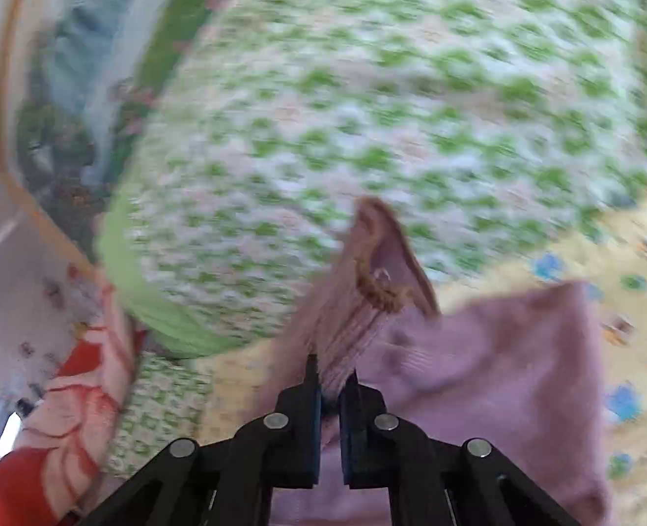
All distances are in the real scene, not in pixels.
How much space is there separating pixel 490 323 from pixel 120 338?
72.2 centimetres

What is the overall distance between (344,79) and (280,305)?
310 mm

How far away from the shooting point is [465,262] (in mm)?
305

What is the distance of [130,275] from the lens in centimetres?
49.1

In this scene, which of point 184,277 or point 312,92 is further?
point 184,277

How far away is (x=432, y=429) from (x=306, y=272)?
0.233 metres

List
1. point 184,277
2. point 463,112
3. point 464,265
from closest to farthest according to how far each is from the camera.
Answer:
point 463,112 < point 464,265 < point 184,277

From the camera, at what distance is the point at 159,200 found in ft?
1.219

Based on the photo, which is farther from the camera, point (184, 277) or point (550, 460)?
point (184, 277)

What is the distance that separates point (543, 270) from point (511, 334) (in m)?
0.073

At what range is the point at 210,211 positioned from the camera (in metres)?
0.352

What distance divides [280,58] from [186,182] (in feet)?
0.618

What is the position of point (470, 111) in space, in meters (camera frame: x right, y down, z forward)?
(0.123, -0.131, 0.212)

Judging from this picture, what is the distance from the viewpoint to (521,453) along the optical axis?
0.168 m

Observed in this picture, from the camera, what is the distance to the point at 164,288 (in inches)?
18.78

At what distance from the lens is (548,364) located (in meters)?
0.198

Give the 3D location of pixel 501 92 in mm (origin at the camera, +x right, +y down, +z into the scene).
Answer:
(145, -145, 190)

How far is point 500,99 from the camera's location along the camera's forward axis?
0.194 metres

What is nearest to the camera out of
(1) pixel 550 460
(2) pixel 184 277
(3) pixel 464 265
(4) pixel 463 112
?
(1) pixel 550 460

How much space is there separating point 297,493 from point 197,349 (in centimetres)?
38.2

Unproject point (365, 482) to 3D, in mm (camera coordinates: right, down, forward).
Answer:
(10, 53, 59)

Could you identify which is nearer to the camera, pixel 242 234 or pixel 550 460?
pixel 550 460

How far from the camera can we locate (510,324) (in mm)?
246
